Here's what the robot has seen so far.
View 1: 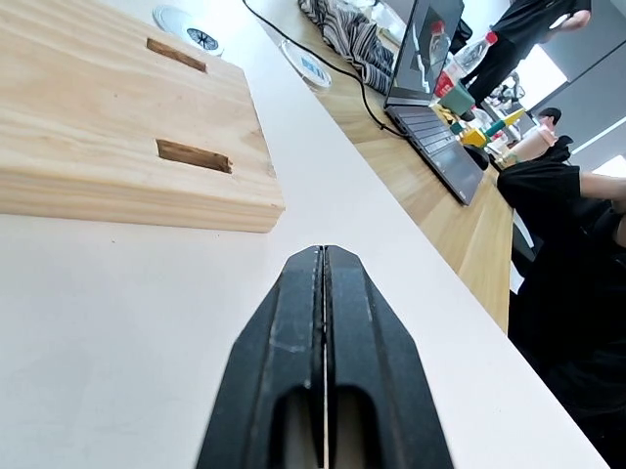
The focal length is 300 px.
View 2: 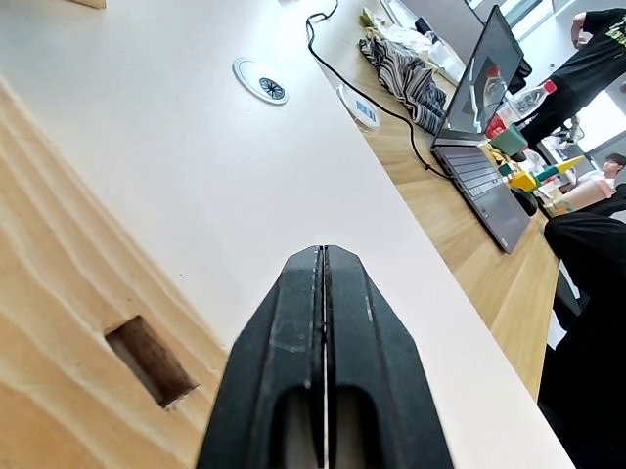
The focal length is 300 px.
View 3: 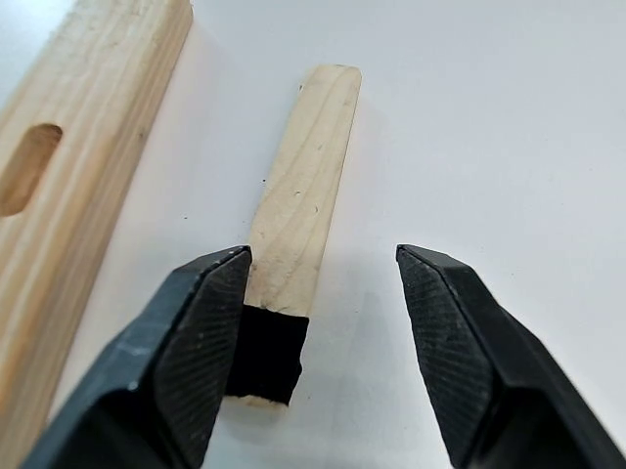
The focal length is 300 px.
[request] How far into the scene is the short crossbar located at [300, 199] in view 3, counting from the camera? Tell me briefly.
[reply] About 11.2 cm.
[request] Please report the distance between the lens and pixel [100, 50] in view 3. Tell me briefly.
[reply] 12.8 cm, roughly.
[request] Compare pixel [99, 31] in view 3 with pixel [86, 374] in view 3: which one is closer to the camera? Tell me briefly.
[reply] Should be pixel [86, 374] in view 3.
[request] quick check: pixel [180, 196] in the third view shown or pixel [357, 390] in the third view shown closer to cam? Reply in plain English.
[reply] Pixel [357, 390] in the third view shown, by the look of it.
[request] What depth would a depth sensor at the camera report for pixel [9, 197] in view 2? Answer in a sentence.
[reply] Pixel [9, 197] in view 2 sits about 12.3 cm away.
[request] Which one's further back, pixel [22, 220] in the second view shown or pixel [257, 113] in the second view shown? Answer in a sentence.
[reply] It would be pixel [257, 113] in the second view shown.
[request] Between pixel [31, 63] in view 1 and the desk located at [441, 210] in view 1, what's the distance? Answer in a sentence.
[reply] My estimate is 47.4 cm.
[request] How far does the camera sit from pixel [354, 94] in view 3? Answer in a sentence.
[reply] I'd say 13.4 cm.
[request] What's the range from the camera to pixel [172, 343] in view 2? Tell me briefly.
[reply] Around 13.6 cm.
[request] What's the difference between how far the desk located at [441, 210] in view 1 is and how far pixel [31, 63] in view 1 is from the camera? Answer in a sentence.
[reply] I'd say 34.6 cm.
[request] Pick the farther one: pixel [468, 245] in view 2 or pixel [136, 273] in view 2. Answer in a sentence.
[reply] I'd go with pixel [468, 245] in view 2.
